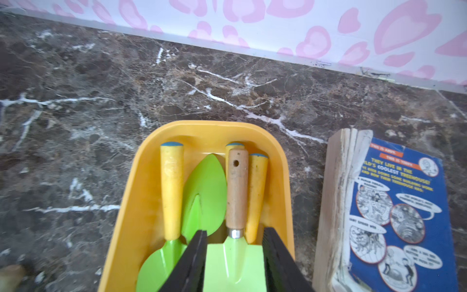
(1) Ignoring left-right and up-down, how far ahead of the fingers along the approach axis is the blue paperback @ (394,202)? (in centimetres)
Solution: Roughly 8.2 centimeters.
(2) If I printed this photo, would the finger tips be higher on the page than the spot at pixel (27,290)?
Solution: Yes.
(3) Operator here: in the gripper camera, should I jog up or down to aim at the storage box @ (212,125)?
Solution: Up.
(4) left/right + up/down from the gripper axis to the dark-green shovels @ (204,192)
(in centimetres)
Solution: Move the gripper 3.4 centimeters to the left and 4.6 centimeters down.
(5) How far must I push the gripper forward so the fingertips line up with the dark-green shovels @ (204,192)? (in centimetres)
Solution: I'd say 9.0 centimeters.
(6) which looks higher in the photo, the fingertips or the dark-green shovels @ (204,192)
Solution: The dark-green shovels @ (204,192) is higher in the photo.
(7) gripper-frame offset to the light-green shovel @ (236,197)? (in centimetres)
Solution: Measured from the fingertips in the end effector's frame, the light-green shovel @ (236,197) lies 0.4 centimeters to the right, 3.4 centimeters down and 7.0 centimeters forward.
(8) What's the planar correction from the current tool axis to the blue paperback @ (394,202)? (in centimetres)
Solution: In the end effector's frame, pointing the fingers straight at the blue paperback @ (394,202) calls for a shift of 18.9 centimeters to the right and 5.1 centimeters down.
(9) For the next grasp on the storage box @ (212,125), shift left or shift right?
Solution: Should be left.
